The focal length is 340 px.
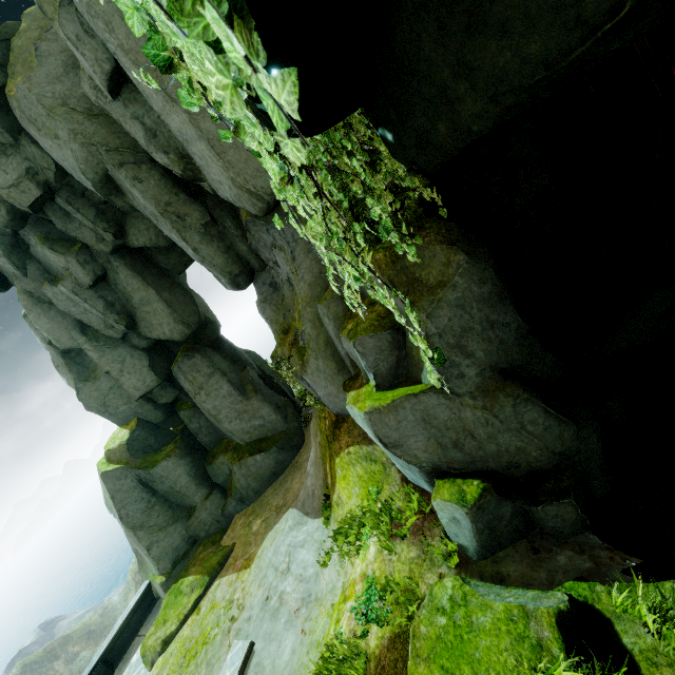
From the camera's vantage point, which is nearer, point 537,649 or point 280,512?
point 537,649

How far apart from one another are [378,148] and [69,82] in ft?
29.6

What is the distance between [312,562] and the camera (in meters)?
9.34

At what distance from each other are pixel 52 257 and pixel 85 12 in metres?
10.00

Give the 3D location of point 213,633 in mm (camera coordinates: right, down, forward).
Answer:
(-3620, 8642, 9859)

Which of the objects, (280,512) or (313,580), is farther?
(280,512)

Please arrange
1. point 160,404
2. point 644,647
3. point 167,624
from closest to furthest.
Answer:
point 644,647 < point 167,624 < point 160,404

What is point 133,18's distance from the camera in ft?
6.98

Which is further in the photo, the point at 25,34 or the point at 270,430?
the point at 270,430

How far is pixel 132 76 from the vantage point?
21.4ft

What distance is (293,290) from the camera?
10.0m

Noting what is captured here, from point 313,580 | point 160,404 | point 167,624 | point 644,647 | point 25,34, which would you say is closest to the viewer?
point 644,647

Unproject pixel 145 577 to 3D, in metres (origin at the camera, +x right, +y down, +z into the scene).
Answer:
(-9.05, 11.29, 15.88)

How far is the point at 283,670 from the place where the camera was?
7305 millimetres

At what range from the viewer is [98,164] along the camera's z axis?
8.84 m

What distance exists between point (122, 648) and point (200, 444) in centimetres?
830

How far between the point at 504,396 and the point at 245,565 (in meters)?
10.8

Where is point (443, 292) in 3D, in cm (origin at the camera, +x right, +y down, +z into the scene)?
(153, -65, 487)

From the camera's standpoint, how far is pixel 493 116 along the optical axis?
2188 millimetres

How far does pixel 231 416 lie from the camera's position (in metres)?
15.2

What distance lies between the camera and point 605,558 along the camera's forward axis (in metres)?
4.69

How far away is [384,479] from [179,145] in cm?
904

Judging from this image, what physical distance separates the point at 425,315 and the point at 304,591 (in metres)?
8.11
